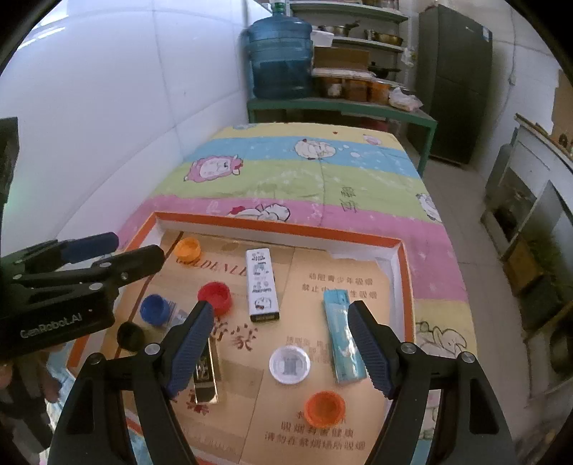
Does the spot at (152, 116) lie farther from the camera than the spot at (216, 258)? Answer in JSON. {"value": true}
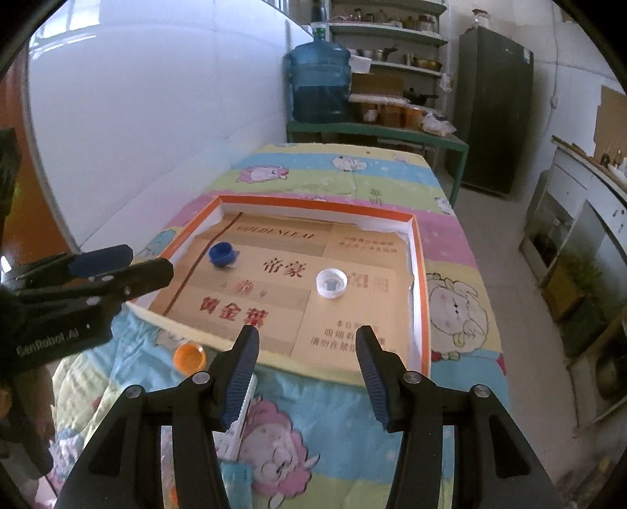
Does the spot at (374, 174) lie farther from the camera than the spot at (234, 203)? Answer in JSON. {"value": true}
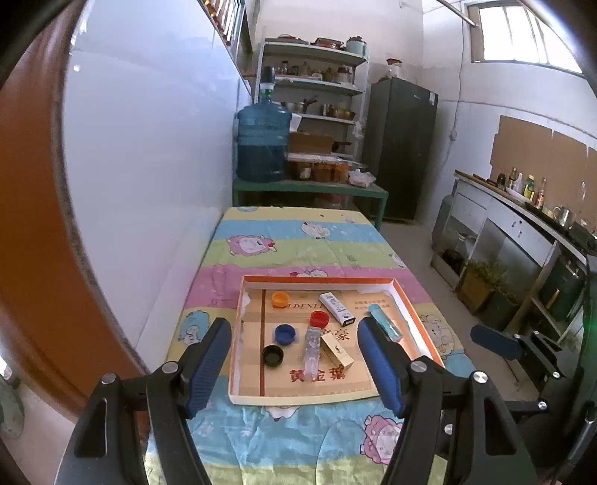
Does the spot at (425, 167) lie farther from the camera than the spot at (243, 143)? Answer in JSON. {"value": true}
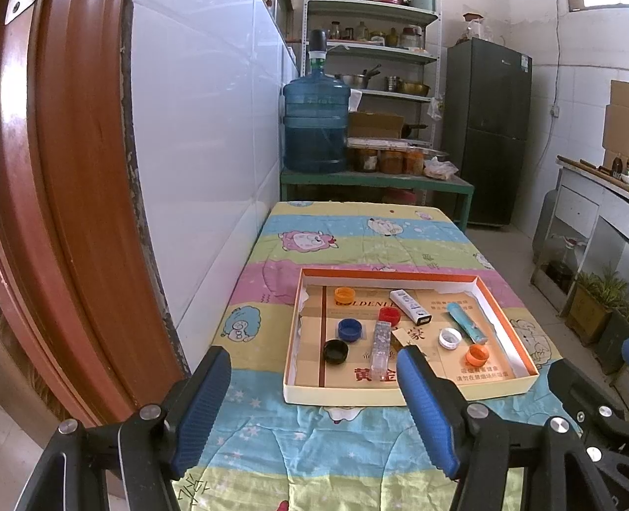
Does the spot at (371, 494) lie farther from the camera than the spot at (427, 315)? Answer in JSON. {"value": false}
